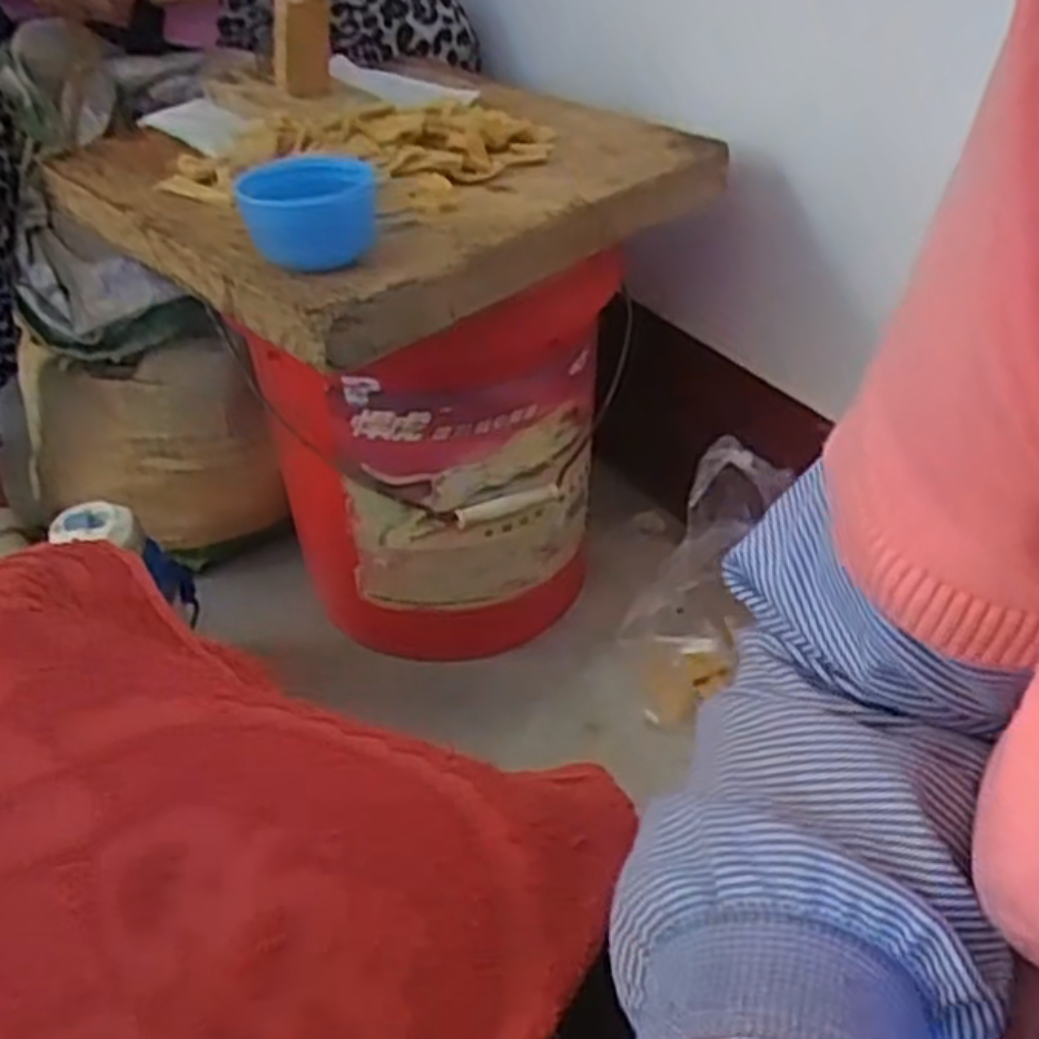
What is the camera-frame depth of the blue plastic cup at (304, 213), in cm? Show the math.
Opposite edges: (235, 202), (376, 202)
True size across the line of sight ~ 8.4 cm
Size in pixels = 376 - 235 = 141 px
Focal length ~ 1080 px
Depth = focal length * true size / size in pixels = 1080 * 8.4 / 141 = 64.3 cm
